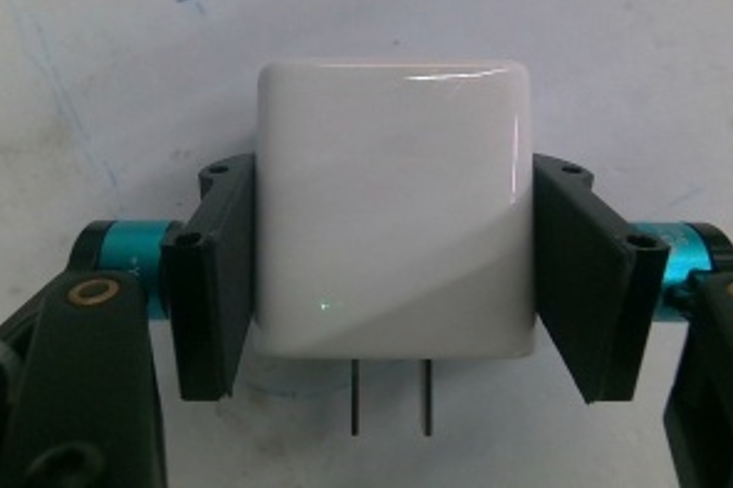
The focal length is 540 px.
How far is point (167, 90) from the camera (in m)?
0.123
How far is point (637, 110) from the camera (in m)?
0.120
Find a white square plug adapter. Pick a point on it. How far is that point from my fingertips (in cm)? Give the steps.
Where the fingertips would meet: pixel (387, 226), depth ≈ 11.4 cm
White square plug adapter: pixel (394, 139), depth ≈ 8.4 cm
Ahead = object depth - fingertip depth = 8.4 - 11.4 = -3.0 cm
Right of the fingertips ≈ -0.1 cm
Down from the fingertips ≈ -1.5 cm
Distance = sqrt(ahead^2 + right^2 + down^2) = sqrt((-3.0)^2 + (-0.1)^2 + (-1.5)^2) = 3.4 cm
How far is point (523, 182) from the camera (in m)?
0.084
